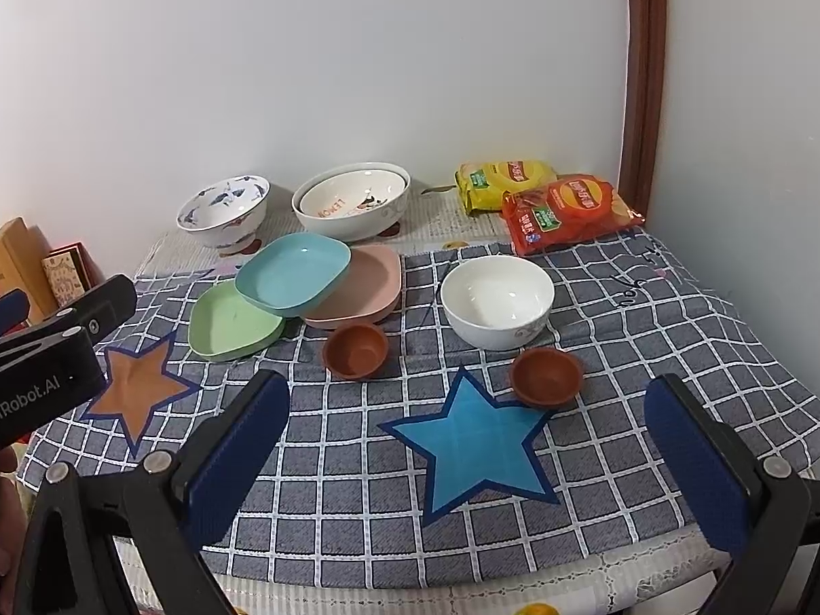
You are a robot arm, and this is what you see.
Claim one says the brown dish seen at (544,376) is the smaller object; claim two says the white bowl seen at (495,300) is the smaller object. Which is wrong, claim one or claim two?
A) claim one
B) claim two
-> B
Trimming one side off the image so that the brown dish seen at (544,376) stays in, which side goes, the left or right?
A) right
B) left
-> B
